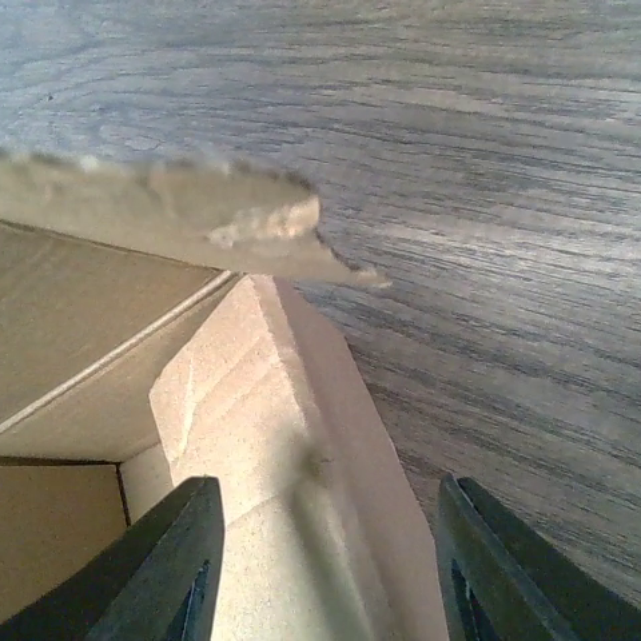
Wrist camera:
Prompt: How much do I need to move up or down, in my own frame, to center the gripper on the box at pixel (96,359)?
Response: 1.0 cm up

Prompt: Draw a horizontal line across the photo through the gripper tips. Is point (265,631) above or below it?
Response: below

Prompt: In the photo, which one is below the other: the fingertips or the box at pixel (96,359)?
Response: the fingertips

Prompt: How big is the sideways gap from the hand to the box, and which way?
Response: 5.6 cm left

